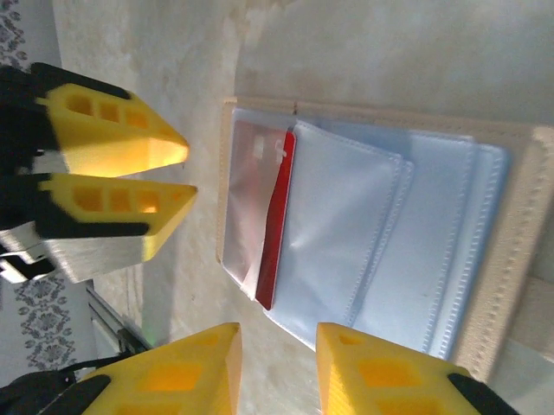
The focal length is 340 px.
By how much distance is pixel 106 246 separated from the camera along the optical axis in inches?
5.13

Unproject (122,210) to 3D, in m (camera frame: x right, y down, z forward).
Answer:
(-0.062, 0.000, 0.136)

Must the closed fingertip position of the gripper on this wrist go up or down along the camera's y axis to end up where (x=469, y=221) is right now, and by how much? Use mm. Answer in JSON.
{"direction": "up", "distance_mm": 32}

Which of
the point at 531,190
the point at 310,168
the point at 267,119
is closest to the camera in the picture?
the point at 531,190

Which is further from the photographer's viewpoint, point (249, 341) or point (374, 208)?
point (249, 341)

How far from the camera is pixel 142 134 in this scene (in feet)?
0.51

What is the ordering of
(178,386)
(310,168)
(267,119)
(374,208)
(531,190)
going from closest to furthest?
(178,386)
(531,190)
(374,208)
(310,168)
(267,119)

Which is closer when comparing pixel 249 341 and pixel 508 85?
pixel 508 85

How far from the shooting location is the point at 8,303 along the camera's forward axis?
553 millimetres

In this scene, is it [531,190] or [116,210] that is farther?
[116,210]

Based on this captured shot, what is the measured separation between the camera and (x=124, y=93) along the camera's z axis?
0.517ft

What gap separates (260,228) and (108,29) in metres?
0.30

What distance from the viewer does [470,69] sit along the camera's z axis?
10.2cm

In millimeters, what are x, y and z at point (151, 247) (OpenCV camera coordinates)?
(-54, 16, 145)

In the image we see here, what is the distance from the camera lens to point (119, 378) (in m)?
0.06

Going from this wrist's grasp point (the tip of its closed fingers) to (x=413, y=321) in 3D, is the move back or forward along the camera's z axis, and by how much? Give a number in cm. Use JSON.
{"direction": "forward", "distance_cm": 3.0}

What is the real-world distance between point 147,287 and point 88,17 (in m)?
0.31

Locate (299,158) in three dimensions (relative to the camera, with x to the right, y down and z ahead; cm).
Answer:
(1.0, -2.4, 15.4)

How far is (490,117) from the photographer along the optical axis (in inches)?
3.93

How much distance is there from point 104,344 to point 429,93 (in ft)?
2.04

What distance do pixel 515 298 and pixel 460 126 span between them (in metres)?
0.06

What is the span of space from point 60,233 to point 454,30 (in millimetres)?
144

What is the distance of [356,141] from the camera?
0.429 feet

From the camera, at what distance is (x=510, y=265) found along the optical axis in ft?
0.33

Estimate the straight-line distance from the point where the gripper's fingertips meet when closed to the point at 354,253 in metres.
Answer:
0.06

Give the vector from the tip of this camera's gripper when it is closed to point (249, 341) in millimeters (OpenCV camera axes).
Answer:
(-18, 49, 128)
